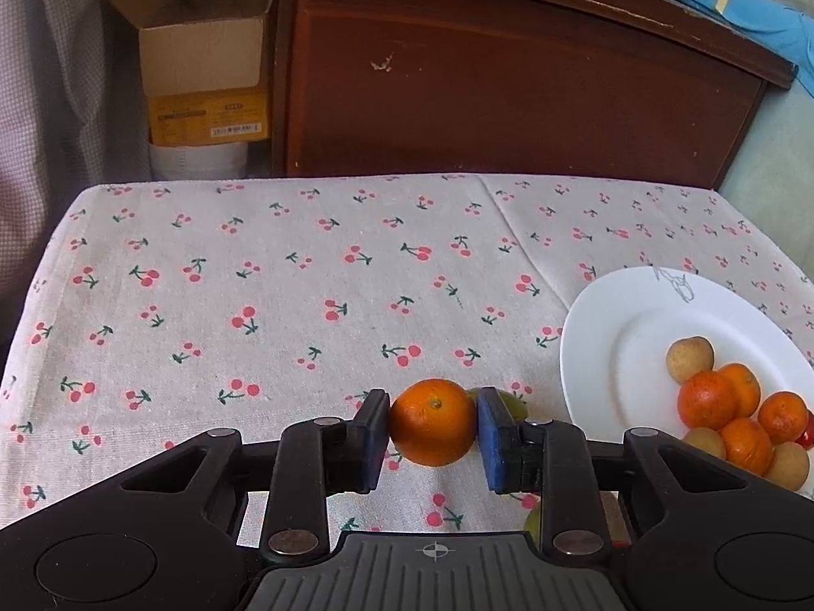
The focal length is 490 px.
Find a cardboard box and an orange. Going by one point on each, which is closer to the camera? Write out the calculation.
Cardboard box: pixel (206, 36), depth ~ 36.7 cm
Orange: pixel (434, 416), depth ~ 13.6 cm
Compare the depths: 13.6 < 36.7
Answer: orange
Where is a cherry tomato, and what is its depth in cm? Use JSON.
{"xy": [811, 436], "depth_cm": 21.1}
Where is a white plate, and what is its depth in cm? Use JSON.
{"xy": [622, 325], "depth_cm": 26.3}
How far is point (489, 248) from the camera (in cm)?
30.0
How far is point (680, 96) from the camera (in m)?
0.374
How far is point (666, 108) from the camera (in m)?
0.381
